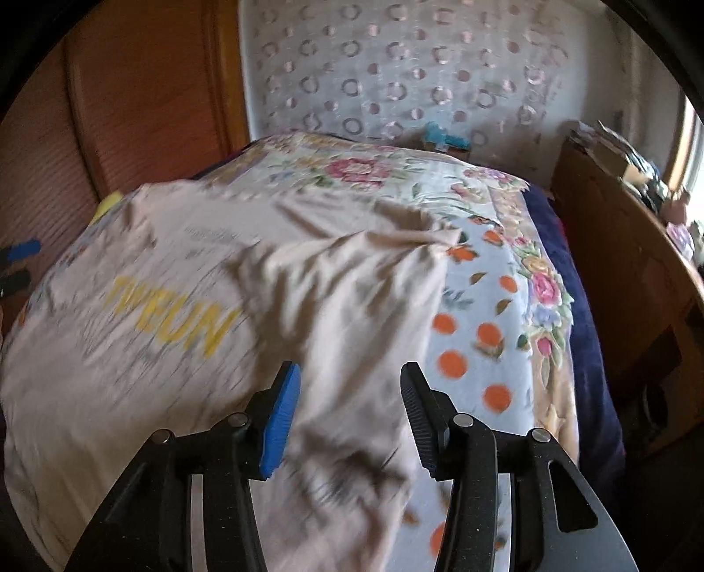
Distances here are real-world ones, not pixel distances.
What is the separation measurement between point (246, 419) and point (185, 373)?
0.325 feet

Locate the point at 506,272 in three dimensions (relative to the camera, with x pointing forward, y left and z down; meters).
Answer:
(0.223, -0.148, -0.025)

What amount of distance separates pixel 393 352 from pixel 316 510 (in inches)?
3.78

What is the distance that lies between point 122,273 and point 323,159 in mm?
989

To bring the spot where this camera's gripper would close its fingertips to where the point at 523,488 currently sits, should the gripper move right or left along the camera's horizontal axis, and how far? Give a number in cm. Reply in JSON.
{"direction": "right", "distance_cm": 4.8}

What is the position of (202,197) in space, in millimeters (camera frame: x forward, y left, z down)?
(300, 193, -134)

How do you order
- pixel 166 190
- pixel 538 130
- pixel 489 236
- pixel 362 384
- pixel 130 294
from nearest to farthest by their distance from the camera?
pixel 362 384 < pixel 130 294 < pixel 489 236 < pixel 166 190 < pixel 538 130

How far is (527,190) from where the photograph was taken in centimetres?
92.3

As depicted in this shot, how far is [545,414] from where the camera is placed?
0.386 m

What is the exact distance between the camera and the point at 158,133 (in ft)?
2.249

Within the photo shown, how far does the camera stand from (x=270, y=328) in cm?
16.7

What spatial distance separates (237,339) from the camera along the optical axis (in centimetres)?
16.3

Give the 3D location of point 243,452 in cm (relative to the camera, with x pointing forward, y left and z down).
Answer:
(6.7, 3.1, 4.5)

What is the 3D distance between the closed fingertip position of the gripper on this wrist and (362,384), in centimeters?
1.5

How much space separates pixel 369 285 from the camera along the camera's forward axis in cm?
18.9

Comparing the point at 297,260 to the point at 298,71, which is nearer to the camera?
the point at 297,260

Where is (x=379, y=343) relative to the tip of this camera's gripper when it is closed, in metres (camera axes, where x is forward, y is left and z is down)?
(0.028, -0.017, -0.010)

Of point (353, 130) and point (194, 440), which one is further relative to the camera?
point (353, 130)

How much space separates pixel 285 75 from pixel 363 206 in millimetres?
1968

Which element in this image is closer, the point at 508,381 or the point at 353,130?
the point at 508,381

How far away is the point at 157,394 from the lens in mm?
132

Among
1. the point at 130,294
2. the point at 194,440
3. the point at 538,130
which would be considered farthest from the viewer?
the point at 538,130

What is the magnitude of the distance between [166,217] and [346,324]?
10.95 inches

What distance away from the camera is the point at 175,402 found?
0.130 m

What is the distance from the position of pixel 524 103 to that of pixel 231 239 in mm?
1954

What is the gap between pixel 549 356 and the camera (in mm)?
443

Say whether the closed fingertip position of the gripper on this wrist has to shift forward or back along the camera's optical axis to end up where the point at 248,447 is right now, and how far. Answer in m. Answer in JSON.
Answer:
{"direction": "back", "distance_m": 0.060}
